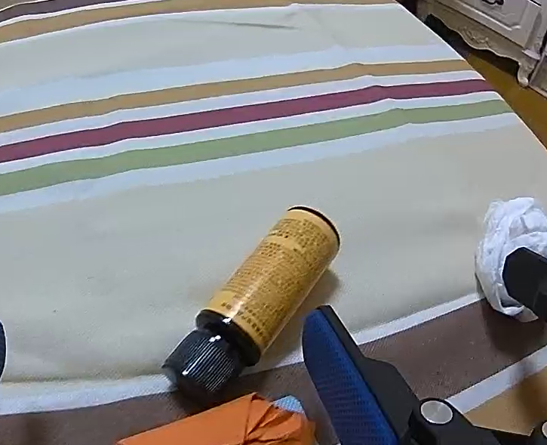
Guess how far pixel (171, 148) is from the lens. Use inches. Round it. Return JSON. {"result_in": 8}
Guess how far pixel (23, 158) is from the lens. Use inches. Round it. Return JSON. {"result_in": 7}
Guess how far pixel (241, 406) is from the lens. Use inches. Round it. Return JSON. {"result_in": 5}
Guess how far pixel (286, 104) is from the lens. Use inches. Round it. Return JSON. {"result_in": 9}
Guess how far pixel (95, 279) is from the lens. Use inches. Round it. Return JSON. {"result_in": 6}
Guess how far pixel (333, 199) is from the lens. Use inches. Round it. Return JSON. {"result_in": 8}
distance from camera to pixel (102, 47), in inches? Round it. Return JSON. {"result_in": 9}
